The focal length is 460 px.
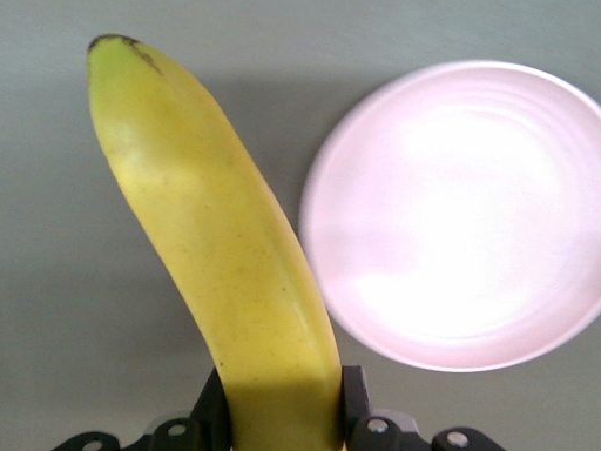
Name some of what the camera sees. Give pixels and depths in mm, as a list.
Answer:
- banana (222, 258): 120 mm

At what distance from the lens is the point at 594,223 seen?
26.9 cm

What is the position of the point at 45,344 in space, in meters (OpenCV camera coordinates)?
(-0.203, 0.095, 0.368)

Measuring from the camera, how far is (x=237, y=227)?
0.119m

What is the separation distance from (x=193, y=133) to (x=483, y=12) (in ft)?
0.703

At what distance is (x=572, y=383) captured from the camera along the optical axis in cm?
31.9

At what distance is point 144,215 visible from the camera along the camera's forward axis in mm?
121

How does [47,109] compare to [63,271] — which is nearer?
[47,109]

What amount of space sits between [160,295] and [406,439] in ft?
0.854

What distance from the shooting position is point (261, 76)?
0.282 meters

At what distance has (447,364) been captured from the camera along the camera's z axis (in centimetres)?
30.1

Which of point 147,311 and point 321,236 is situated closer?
point 321,236

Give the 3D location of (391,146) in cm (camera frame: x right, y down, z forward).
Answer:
(5.5, -4.8, 27.3)

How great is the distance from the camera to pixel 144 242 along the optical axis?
0.328 meters

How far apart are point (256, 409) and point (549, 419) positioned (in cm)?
29.8

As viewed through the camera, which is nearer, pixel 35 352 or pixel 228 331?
pixel 228 331

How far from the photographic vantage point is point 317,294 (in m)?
0.131

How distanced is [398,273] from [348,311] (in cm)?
4.2
